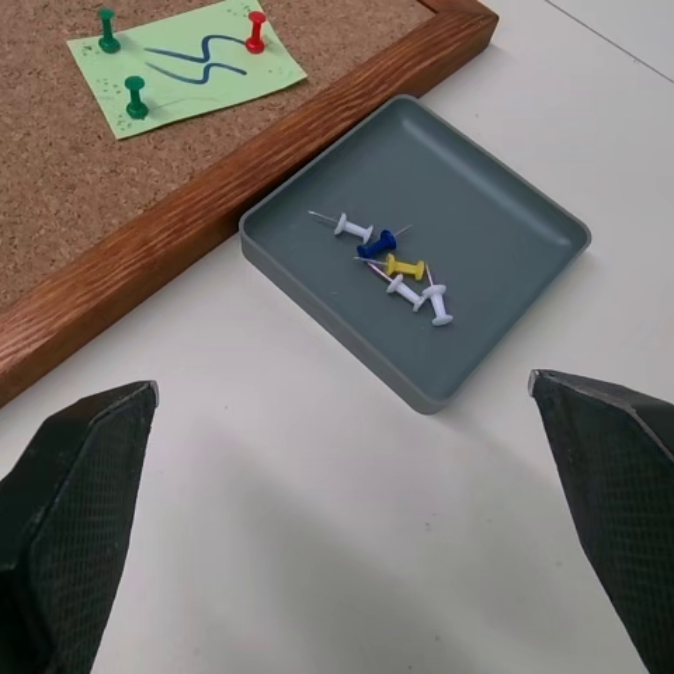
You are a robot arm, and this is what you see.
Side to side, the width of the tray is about 8.9 cm.
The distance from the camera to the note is 20.9 cm.
